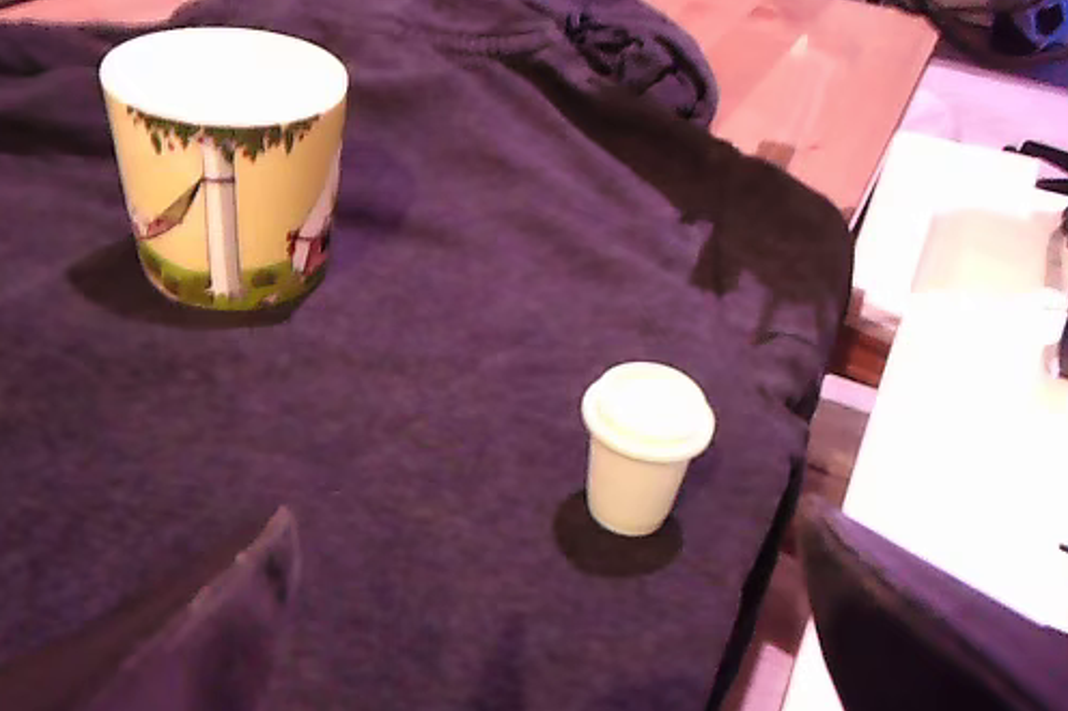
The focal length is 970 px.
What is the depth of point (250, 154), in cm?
32.1
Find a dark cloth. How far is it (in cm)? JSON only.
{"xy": [35, 429], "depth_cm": 29.7}
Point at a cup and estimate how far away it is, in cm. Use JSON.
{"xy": [227, 115], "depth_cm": 32.0}
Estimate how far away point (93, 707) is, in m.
0.082
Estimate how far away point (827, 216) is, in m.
0.445
